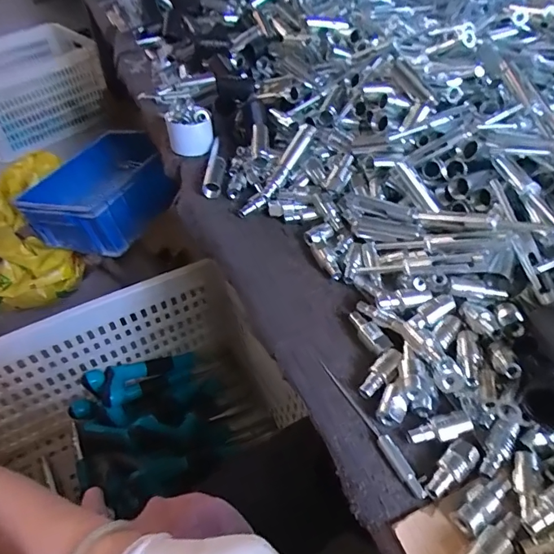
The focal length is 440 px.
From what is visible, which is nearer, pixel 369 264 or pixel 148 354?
pixel 369 264

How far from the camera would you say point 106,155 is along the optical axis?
1.160 meters

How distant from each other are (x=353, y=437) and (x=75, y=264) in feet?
3.388

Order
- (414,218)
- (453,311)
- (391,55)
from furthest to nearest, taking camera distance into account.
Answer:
(391,55) > (414,218) > (453,311)

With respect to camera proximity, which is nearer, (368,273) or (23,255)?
(368,273)

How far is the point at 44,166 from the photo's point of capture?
1440mm

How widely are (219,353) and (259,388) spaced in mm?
125

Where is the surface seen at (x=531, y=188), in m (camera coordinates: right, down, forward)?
(0.244, -0.085, 0.420)

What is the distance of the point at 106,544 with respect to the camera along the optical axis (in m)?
0.277

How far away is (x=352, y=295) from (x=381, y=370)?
100 millimetres

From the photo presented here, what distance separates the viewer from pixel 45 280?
3.866ft

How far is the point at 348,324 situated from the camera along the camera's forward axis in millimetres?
441

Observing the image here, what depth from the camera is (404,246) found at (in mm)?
462

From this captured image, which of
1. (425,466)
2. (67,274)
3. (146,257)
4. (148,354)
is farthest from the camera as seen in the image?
(146,257)

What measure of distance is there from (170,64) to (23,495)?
2.658 ft

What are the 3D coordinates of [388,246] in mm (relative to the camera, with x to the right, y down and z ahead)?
(121, -33, 475)

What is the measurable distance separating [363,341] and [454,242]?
132 millimetres

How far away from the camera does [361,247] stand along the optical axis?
49.4 cm

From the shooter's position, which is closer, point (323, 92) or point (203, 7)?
point (323, 92)

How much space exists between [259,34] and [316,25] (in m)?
0.114

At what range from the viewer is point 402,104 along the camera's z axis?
20.94 inches

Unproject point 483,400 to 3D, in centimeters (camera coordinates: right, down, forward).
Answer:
(16.7, 10.1, 35.6)

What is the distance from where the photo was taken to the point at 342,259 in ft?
1.637
